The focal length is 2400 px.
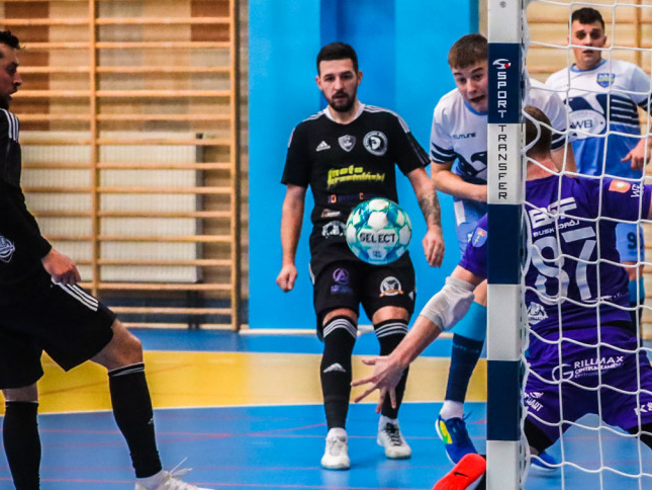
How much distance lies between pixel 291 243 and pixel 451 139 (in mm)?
889

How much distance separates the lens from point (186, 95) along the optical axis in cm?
2004

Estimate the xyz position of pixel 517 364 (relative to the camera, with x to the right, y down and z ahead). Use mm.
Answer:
(451, 283, 5653)

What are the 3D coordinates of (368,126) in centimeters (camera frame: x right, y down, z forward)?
(19, -54, 1083)

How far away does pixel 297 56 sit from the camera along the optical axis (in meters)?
18.8

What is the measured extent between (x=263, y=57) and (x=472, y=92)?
30.9 feet

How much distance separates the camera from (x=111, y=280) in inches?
804

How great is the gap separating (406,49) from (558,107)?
7.91 metres

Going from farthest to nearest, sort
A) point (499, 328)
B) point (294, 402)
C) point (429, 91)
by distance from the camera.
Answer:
1. point (429, 91)
2. point (294, 402)
3. point (499, 328)

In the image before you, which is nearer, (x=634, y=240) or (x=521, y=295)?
(x=521, y=295)

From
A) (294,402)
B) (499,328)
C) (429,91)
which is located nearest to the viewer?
(499,328)

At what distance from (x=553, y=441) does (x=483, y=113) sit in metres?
3.27

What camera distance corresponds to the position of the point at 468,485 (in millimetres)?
6829

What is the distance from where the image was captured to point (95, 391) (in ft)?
45.7

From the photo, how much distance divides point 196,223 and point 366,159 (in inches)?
374

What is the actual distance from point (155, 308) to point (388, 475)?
1110 centimetres

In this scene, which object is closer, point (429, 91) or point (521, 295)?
point (521, 295)

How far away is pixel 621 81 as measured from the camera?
11.9 meters

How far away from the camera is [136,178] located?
20218 mm

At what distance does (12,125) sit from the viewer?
7346 millimetres

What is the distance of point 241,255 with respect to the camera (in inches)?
793

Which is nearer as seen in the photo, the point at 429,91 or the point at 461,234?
the point at 461,234

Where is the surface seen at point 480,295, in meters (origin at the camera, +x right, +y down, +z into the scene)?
(0.63, 0.20, 9.77)
